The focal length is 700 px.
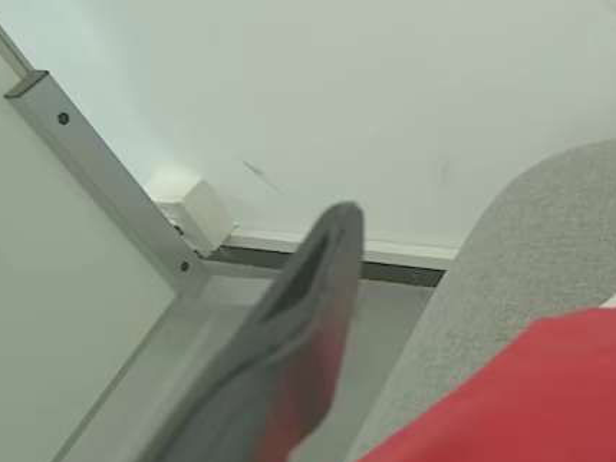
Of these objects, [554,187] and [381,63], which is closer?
[554,187]

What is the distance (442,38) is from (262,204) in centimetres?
36.3

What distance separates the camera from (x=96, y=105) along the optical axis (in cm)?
82.3

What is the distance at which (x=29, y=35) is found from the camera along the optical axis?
764 mm

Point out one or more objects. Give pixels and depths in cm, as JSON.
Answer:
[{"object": "metal strip", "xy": [101, 174], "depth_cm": 82.6}]

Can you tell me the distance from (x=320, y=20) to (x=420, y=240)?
25.7 centimetres

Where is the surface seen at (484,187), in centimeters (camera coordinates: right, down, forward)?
(16.5, -4.1, 64.7)

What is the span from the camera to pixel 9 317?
787mm

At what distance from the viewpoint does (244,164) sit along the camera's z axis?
82.5cm

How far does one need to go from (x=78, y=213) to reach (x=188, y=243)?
0.466 ft

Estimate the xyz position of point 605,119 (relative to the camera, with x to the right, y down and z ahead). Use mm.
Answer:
(236, -90, 524)

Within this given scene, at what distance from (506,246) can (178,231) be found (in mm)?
595

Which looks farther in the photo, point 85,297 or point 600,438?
point 85,297

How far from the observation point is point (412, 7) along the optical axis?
56.1 cm

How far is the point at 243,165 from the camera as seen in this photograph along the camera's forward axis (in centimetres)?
82.9

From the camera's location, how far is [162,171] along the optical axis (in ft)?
2.920

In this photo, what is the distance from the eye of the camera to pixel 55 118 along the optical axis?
2.567 ft

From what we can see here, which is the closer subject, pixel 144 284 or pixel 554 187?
pixel 554 187
